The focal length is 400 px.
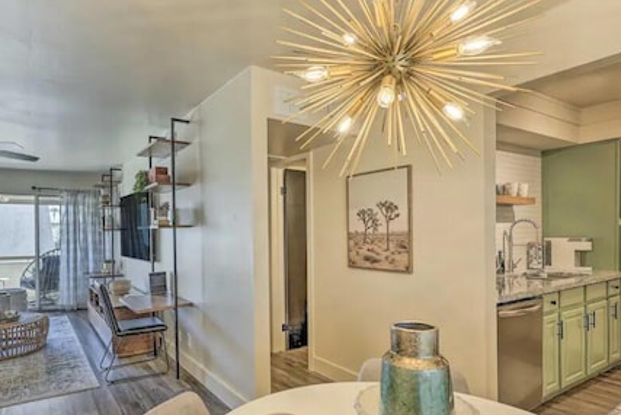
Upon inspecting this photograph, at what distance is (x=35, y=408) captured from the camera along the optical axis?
2.68m

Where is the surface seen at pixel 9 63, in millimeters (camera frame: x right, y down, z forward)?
(-2002, -956, 2476)

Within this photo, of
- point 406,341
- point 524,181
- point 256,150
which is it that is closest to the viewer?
point 406,341

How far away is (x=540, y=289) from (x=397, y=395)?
2.50m

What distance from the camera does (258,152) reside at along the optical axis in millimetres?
2779

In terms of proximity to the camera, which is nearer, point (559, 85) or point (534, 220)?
point (559, 85)

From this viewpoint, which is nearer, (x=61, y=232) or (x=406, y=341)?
(x=406, y=341)

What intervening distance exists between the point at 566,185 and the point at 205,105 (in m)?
3.56

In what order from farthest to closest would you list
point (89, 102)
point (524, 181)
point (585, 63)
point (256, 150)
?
point (524, 181), point (89, 102), point (256, 150), point (585, 63)

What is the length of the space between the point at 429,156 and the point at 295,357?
246 centimetres

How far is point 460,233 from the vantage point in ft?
8.83

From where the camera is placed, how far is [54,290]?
6.24 meters

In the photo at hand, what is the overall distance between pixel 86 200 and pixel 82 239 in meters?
0.68

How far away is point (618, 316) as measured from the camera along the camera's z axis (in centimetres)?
392

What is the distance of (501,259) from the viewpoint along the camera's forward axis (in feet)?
12.7

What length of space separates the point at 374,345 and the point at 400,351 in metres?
2.19

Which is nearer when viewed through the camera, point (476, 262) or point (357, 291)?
point (476, 262)

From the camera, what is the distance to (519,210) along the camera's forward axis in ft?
13.7

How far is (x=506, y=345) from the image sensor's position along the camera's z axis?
270 centimetres

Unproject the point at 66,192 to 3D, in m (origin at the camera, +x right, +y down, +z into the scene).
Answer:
(-4.13, -0.25, 6.26)

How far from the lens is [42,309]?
6054 millimetres

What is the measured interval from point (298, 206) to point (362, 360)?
188 cm

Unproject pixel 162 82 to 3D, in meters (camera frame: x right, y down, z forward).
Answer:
(-1.14, -0.95, 2.98)
